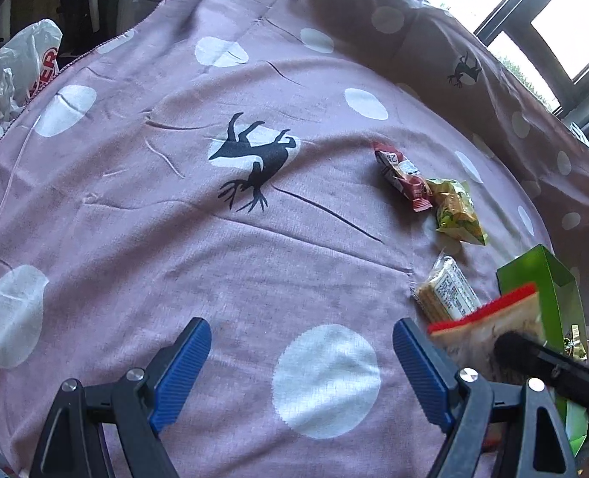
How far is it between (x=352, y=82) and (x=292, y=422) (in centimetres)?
40.0

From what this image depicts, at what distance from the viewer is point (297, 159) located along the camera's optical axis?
20.1cm

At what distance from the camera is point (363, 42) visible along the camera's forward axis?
0.394 meters

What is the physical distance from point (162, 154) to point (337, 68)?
307mm

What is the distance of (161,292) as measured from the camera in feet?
0.411

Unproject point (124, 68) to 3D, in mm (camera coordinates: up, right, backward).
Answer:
(182, -181, -188)

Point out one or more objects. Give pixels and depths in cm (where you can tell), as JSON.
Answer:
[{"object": "white plastic bag", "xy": [14, 79]}, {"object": "yellow-green packet", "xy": [457, 211], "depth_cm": 21.6}, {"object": "pink spotted bedspread", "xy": [175, 250], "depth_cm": 14.0}, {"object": "clear-wrapped cracker pack", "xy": [447, 293]}, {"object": "red wrapped bar", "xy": [402, 175], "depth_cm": 22.9}]

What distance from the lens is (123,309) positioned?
0.366ft

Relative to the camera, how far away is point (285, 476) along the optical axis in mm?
95

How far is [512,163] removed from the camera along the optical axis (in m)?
0.447

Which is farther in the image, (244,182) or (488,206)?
(488,206)

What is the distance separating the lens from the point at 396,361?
0.156 meters

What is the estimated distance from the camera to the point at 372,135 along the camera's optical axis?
0.854 feet

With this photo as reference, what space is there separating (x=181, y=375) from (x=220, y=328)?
4.9 cm

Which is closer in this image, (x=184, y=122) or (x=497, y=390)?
(x=497, y=390)

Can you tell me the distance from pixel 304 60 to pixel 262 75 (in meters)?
0.097

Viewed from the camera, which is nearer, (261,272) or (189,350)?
(189,350)

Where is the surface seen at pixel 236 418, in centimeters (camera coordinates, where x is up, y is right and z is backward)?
(-9.0, -3.0, -10.6)
